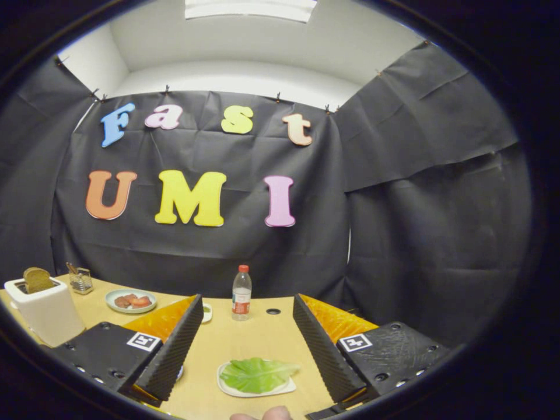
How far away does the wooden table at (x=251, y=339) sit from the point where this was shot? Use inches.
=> approx. 15.6 inches
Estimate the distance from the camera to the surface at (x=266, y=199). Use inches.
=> approx. 39.4 inches
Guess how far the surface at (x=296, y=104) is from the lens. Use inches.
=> approx. 46.1 inches
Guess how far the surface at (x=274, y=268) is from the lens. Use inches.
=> approx. 38.2 inches
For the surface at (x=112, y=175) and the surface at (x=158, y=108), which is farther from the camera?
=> the surface at (x=158, y=108)
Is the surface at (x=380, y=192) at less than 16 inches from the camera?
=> no
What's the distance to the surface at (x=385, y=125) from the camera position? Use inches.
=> approx. 30.8 inches
